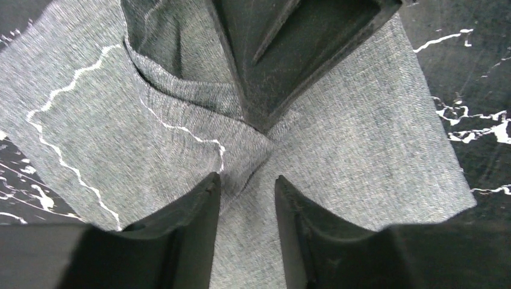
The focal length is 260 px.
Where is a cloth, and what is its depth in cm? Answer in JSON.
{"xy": [121, 117], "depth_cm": 17.4}
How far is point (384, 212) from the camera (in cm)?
18.2
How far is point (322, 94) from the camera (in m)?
0.167
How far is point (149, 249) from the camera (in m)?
0.046
